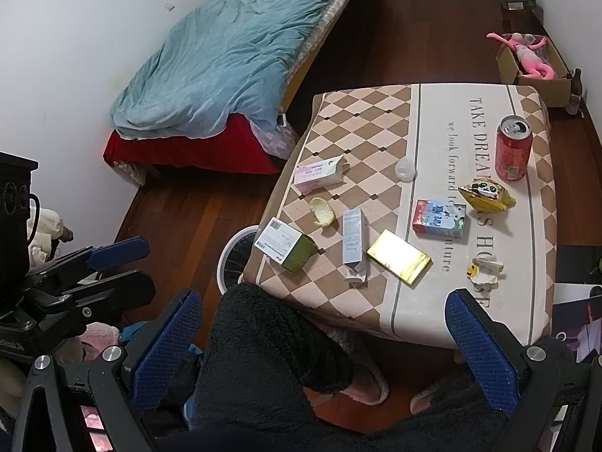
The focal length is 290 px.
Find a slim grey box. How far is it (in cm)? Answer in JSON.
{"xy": [354, 246], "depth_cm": 56.8}
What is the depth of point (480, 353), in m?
0.087
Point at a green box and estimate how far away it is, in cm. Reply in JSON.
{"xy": [284, 246], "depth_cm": 60.7}
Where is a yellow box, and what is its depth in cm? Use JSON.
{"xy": [399, 257], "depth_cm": 54.4}
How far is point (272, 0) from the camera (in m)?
1.380
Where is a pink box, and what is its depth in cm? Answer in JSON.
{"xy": [319, 173], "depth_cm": 70.9}
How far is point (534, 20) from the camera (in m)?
1.087
